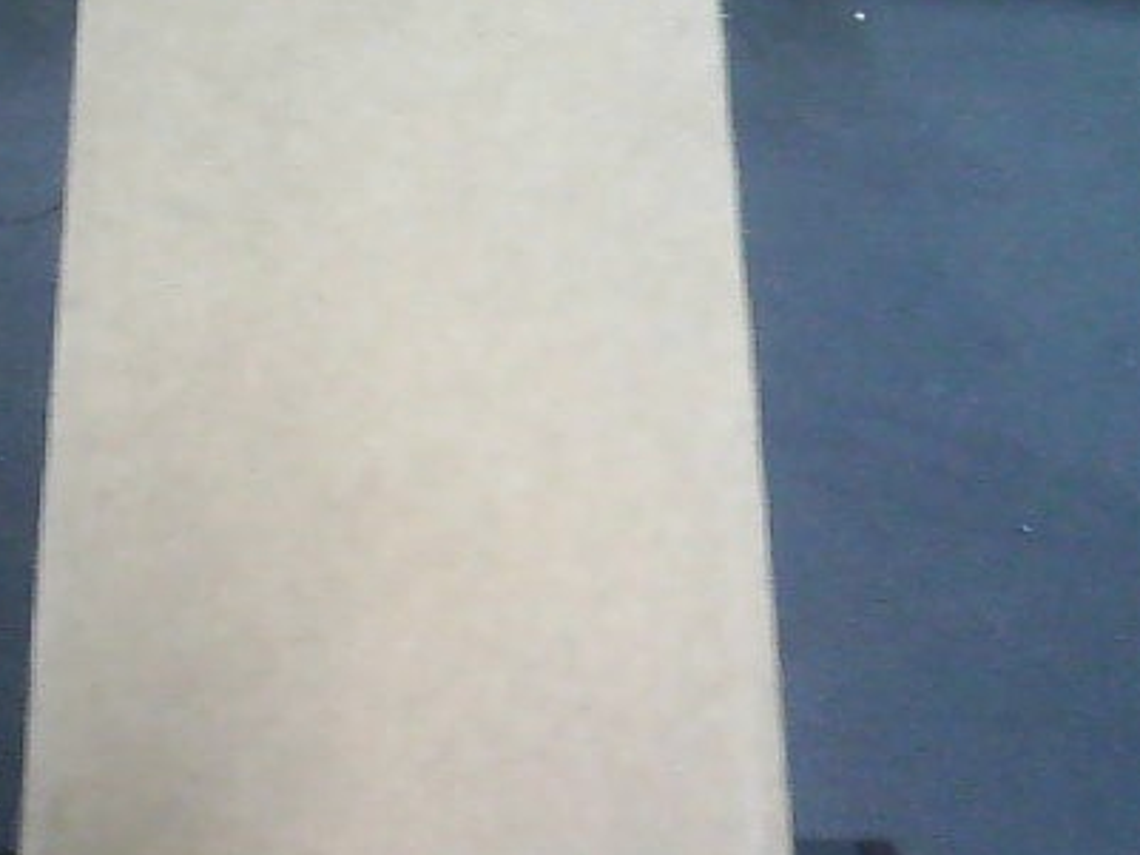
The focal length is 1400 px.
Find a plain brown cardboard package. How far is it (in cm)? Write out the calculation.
Pixel: (405, 484)
Edge pixels: (38, 596), (771, 596)
Span in pixels = 771 − 38 = 733 px
Actual span ≈ 4.6 cm
Distance from the camera = focal length × actual span / span in pixels = 1400 × 4.6 / 733 = 8.8 cm
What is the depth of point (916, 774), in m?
0.459
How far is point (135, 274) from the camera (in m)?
0.094
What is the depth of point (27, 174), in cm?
60.9
